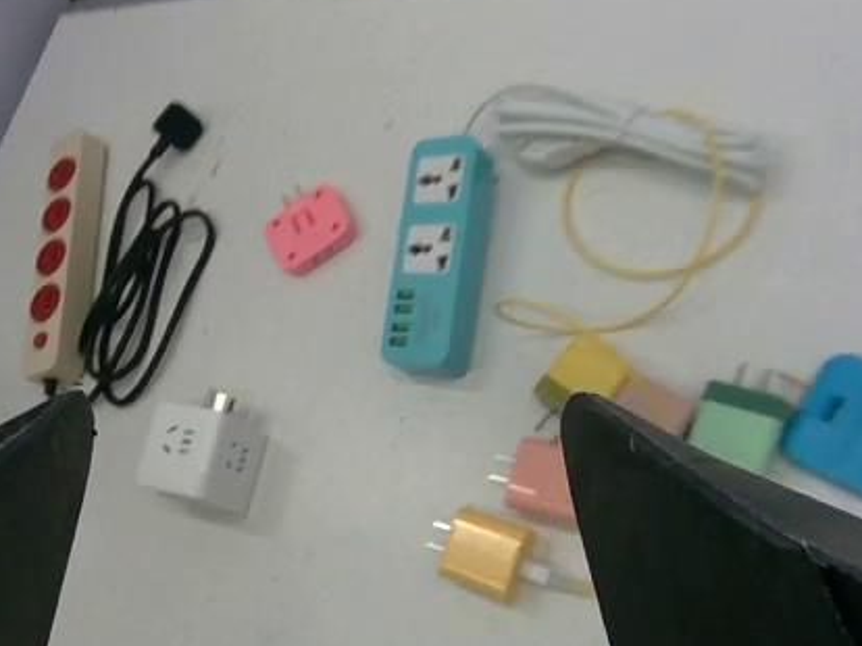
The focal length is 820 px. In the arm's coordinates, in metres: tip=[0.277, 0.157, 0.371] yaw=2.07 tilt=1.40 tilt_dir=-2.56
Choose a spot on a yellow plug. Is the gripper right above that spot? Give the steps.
Yellow plug: pixel (588, 365)
Going straight down, the gripper lands at: (633, 641)
Error right in the picture: about 0.003 m
Error up in the picture: about 0.146 m
Picture right, in the arm's axes = (cos(yaw), sin(yaw)) = (cos(2.07), sin(2.07)) = (-0.479, 0.878)
Picture up, in the arm's axes = (-sin(yaw), cos(yaw)) = (-0.878, -0.479)
Move = error right * picture right + error up * picture up = 0.003 * (-0.479, 0.878) + 0.146 * (-0.878, -0.479) = (-0.130, -0.067) m
Target = tip + move = (0.277, 0.157) + (-0.130, -0.067) = (0.147, 0.090) m
Distance to move = sqrt((-0.130)^2 + (-0.067)^2) = 0.146 m
Lined up (within 0.02 m)? 0.146 >= 0.02, so no
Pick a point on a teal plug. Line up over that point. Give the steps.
Teal plug: pixel (744, 411)
Going straight down, the gripper lands at: (633, 641)
Error right in the picture: about 0.078 m
Error up in the picture: about 0.105 m
Picture right, in the arm's axes = (cos(yaw), sin(yaw)) = (cos(2.07), sin(2.07)) = (-0.479, 0.878)
Picture up, in the arm's axes = (-sin(yaw), cos(yaw)) = (-0.878, -0.479)
Move = error right * picture right + error up * picture up = 0.078 * (-0.479, 0.878) + 0.105 * (-0.878, -0.479) = (-0.130, 0.018) m
Target = tip + move = (0.277, 0.157) + (-0.130, 0.018) = (0.147, 0.175) m
Distance to move = sqrt((-0.130)^2 + 0.018^2) = 0.131 m
Lined up before moving (within 0.02 m)? 0.131 >= 0.02, so no
